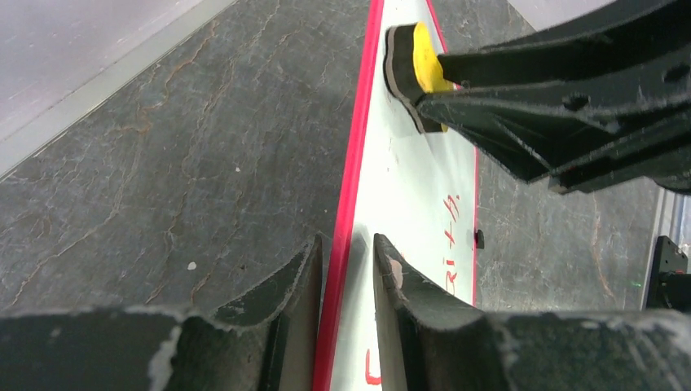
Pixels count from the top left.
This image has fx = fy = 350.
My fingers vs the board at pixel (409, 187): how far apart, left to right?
3.7 centimeters right
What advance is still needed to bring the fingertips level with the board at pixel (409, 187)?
5.6 centimeters
